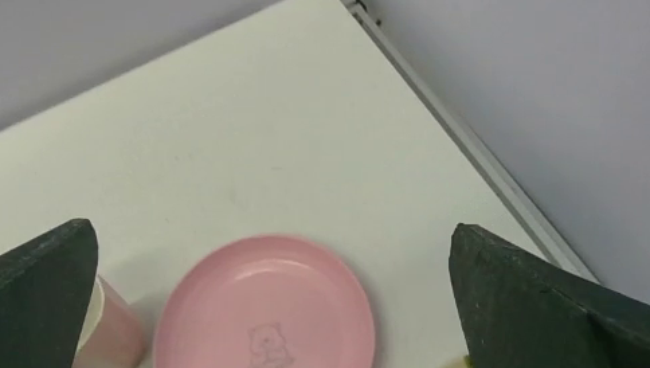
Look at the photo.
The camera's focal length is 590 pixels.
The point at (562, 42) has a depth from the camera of 46 centimeters.
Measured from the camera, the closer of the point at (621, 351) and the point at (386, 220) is the point at (621, 351).
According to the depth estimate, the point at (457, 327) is 53 centimeters from the camera.
